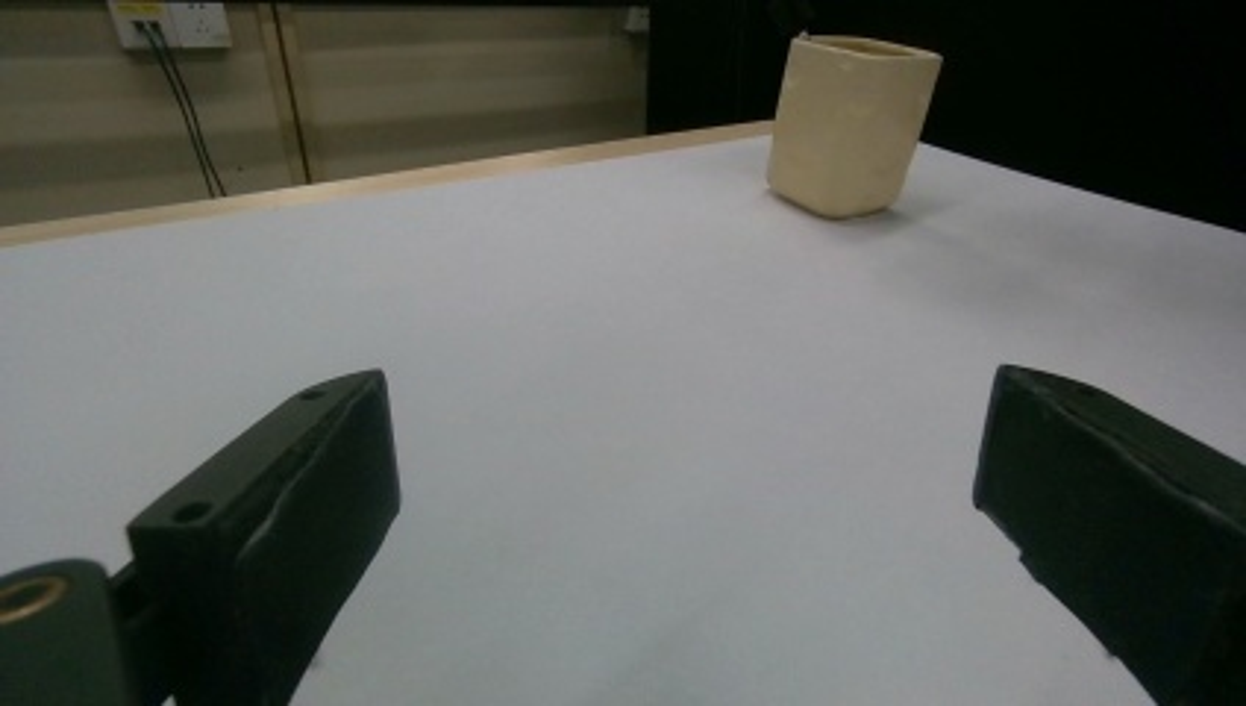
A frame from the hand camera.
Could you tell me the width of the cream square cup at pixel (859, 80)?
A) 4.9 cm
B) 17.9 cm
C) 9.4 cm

C

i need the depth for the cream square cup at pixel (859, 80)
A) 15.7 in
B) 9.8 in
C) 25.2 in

A

